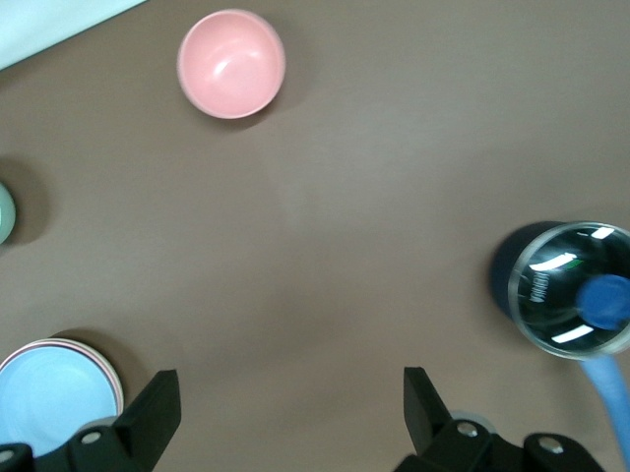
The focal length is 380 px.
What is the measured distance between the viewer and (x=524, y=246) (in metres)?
0.483

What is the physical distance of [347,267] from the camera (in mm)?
562

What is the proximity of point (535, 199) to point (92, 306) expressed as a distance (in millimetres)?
685

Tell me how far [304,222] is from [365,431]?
1.112 feet

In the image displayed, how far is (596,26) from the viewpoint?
508mm

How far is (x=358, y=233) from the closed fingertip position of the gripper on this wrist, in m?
0.403

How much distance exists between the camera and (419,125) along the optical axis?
0.536 metres

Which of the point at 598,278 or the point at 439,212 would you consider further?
the point at 439,212

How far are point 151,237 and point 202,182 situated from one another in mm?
116

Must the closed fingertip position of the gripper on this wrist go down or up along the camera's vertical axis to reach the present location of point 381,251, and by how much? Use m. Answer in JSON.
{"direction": "up", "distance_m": 0.040}

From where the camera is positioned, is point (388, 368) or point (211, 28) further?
point (388, 368)

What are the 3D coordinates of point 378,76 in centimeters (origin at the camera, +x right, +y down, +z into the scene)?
(8.5, -22.6, 53.1)

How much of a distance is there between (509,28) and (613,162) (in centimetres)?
23.7

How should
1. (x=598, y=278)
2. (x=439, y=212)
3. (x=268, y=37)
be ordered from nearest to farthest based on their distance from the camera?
(x=598, y=278) < (x=268, y=37) < (x=439, y=212)

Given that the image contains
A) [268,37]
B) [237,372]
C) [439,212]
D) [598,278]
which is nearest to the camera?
[598,278]

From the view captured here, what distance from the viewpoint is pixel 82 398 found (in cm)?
57.2

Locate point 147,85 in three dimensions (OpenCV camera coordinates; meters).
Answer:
(-0.248, -0.222, 0.549)

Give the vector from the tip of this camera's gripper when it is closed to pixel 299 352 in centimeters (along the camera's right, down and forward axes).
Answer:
(-1.6, 11.6, 41.8)

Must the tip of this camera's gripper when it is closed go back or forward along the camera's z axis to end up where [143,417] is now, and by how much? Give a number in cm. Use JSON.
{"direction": "back", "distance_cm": 4.6}

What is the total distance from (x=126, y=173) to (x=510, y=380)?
2.149ft

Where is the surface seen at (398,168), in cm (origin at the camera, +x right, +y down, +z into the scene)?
(11.5, -9.8, 54.3)

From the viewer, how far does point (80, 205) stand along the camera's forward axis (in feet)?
1.887

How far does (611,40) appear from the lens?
50.9 centimetres

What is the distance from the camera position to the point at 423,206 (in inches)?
21.53

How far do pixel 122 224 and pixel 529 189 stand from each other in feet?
1.968

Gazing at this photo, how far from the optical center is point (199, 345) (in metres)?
0.590

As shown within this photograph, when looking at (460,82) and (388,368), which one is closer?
(460,82)
